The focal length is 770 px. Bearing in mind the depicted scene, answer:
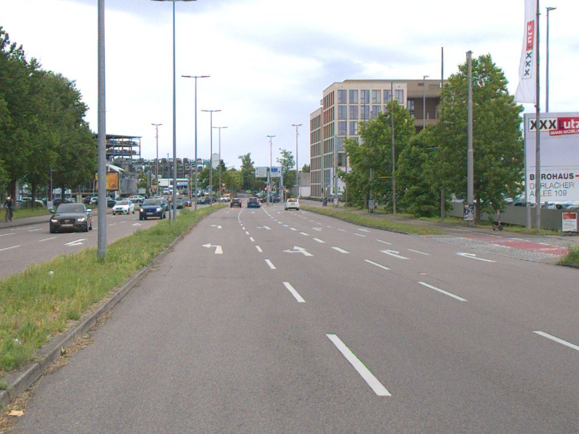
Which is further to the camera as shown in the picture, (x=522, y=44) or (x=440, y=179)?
(x=440, y=179)

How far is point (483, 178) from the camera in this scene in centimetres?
4698

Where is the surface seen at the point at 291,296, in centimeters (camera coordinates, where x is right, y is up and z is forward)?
(4, -127, 1302)

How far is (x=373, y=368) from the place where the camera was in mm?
7480

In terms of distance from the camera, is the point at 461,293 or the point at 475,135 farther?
the point at 475,135

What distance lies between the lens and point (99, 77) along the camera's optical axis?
16202 millimetres

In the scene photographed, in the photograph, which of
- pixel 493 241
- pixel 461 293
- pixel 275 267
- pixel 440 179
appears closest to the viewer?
pixel 461 293

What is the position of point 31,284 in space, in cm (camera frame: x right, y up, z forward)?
(-360, -90, 1059)

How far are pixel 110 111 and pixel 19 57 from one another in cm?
4548

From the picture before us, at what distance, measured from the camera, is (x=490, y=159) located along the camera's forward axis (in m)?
48.7

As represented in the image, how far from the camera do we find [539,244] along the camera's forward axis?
31.3m

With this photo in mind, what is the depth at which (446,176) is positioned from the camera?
49344mm

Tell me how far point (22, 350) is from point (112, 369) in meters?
0.82

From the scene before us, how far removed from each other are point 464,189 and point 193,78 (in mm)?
30936

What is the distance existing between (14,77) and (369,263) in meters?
44.1

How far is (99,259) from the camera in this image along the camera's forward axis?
1612cm

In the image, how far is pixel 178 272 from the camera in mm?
16623

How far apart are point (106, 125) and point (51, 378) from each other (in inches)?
412

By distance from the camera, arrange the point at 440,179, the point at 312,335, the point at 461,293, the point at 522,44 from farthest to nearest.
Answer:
the point at 440,179, the point at 522,44, the point at 461,293, the point at 312,335

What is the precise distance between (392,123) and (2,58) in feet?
111

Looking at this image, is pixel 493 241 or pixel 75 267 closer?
pixel 75 267

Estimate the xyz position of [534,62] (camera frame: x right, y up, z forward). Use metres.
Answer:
(11.57, 7.00, 37.40)

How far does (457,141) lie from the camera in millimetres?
48032
